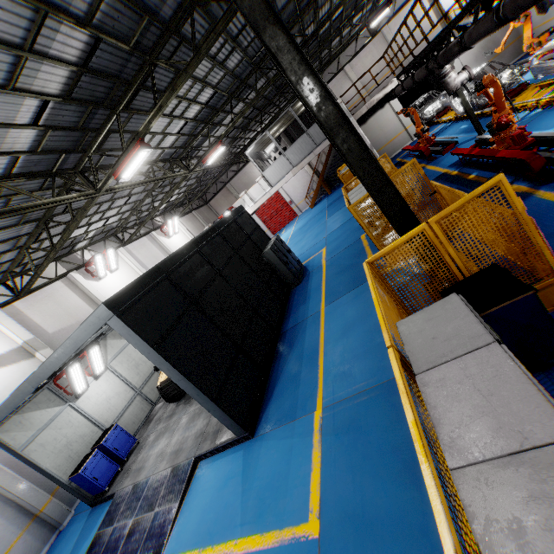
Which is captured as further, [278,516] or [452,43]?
[452,43]

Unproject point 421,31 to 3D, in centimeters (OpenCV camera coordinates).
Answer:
(551, -932, 1052)

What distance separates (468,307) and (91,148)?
1171 cm

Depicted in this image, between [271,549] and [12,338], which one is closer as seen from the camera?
[271,549]

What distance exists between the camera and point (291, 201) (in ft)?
103

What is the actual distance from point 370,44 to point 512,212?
2938 cm

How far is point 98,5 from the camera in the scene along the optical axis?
577 cm

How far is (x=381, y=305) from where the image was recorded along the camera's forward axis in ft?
10.2

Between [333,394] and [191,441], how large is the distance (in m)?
4.86

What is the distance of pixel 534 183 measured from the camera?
21.9 ft

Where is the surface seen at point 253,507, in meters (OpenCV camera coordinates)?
(-0.43, 4.20, 5.04)

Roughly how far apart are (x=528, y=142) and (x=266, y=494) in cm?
1083

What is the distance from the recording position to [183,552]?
534 centimetres

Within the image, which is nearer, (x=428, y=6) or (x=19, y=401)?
(x=19, y=401)

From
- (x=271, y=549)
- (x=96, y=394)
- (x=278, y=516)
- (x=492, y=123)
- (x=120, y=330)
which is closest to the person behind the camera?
(x=271, y=549)

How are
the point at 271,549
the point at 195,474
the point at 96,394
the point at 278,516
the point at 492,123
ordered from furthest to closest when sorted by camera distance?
the point at 96,394 > the point at 492,123 > the point at 195,474 > the point at 278,516 > the point at 271,549

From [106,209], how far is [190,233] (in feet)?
39.8

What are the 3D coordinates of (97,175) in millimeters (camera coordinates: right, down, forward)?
(-6880, -3896, 10609)

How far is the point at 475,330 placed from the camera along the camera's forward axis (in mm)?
2074

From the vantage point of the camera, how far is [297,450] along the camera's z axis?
5.36 m

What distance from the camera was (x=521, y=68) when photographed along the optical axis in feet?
37.7

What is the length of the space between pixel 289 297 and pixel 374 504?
9.07m

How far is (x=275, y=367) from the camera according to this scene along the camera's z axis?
8.45m
